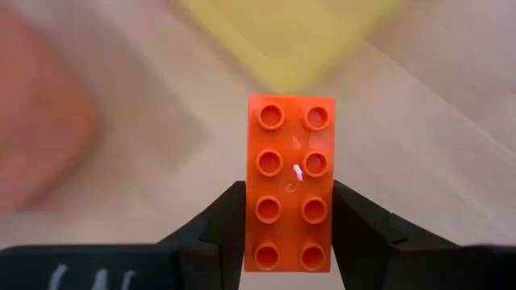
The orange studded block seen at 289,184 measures 0.030 meters across.
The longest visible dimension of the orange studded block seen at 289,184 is 0.059 meters.
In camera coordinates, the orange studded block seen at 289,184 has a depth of 0.089 meters.
